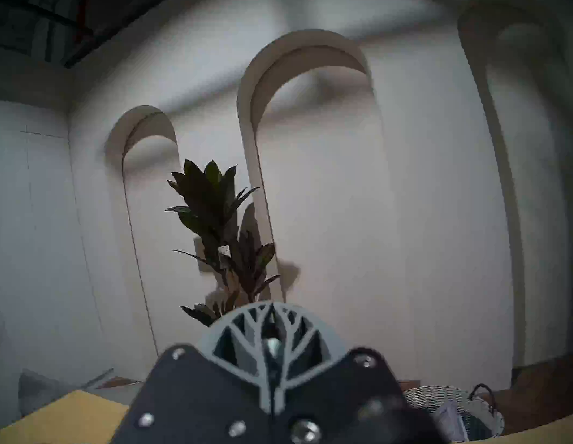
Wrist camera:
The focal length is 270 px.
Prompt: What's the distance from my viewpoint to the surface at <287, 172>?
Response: 169.9 cm.

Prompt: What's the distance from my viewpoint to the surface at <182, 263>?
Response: 197.7 cm.

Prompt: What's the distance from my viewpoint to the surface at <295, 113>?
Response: 166.9 cm.

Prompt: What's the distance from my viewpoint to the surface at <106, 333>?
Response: 208.2 cm.

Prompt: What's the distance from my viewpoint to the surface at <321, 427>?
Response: 5.5 cm.

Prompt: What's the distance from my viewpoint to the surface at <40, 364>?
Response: 153.5 cm.

